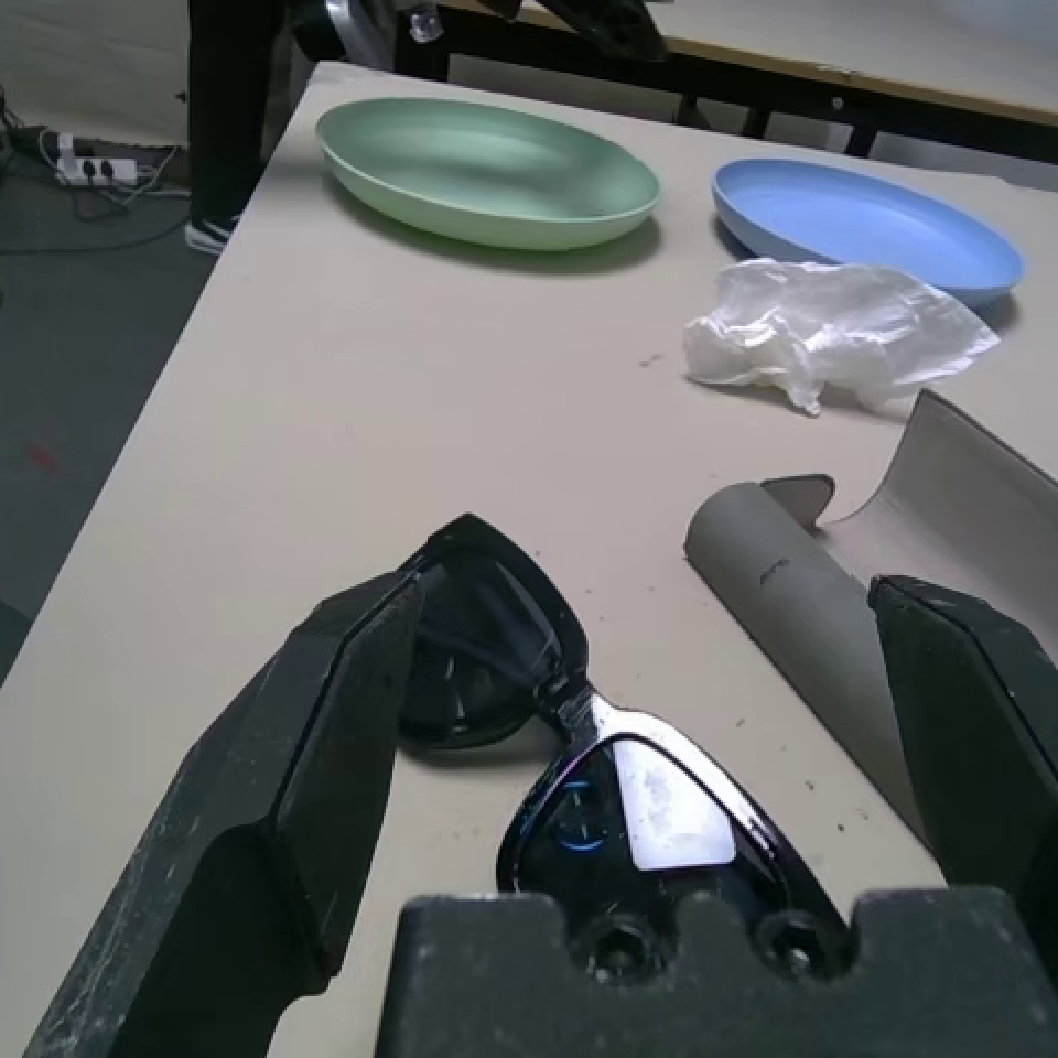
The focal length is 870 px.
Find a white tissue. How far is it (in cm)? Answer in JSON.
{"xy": [801, 329], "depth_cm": 36.1}
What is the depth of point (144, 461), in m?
0.26
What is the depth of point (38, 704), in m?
0.19
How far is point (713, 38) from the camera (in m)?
1.09
